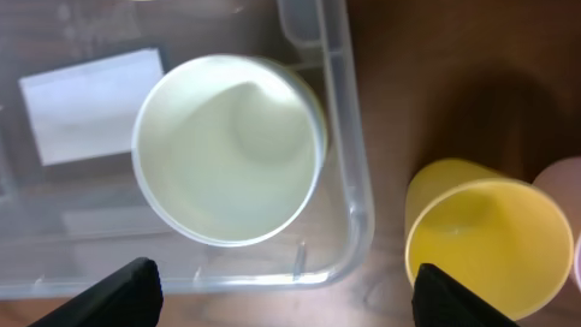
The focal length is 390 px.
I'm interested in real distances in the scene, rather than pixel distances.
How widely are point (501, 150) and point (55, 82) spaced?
1.092 feet

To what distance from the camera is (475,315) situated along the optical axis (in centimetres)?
6.9

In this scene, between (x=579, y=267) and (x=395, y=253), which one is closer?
(x=579, y=267)

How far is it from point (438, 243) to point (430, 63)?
0.120 meters

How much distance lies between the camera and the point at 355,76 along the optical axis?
0.264m

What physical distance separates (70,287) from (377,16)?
23.4 centimetres

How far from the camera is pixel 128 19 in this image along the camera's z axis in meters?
0.279

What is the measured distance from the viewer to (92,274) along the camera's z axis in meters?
0.343

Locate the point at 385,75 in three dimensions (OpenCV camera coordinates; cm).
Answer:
(6.3, -5.9, 26.0)

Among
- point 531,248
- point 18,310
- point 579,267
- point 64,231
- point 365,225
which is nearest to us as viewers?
point 365,225

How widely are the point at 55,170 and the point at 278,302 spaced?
8.49 inches

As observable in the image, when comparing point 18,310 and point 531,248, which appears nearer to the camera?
point 531,248

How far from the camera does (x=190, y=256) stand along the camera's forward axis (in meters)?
0.321

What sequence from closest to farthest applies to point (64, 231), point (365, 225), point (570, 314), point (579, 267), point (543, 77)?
point (365, 225), point (579, 267), point (543, 77), point (570, 314), point (64, 231)

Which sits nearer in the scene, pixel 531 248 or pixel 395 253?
pixel 531 248

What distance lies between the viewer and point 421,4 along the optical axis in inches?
9.68

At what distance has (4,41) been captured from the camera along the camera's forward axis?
30.0 cm

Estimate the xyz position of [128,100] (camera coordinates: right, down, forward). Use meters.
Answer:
(-0.125, -0.049, 0.295)

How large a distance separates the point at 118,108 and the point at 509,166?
28.5 centimetres

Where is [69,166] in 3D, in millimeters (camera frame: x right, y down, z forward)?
(-184, 3, 319)

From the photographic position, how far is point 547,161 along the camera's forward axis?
0.257 m

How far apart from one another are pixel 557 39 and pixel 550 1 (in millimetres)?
23

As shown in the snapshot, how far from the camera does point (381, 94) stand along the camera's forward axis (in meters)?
0.264
